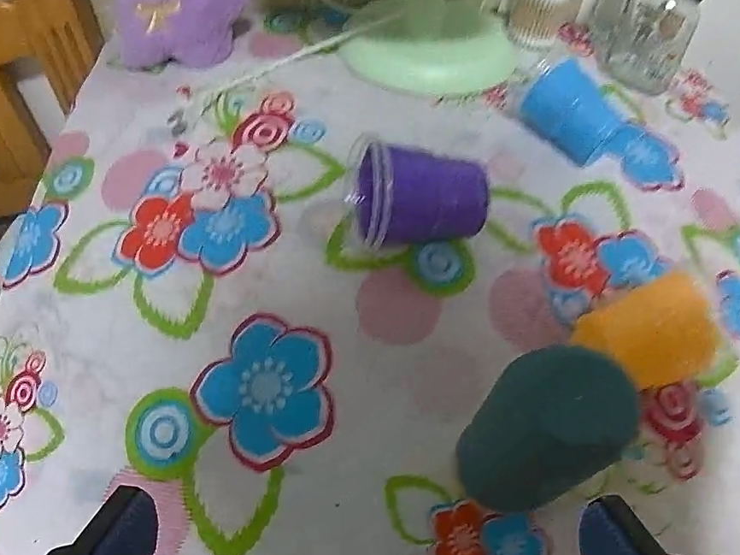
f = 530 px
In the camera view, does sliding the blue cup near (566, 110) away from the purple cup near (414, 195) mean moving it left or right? right
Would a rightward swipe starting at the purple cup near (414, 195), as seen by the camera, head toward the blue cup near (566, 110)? yes
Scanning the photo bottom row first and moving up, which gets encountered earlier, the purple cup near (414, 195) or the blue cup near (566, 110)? the purple cup
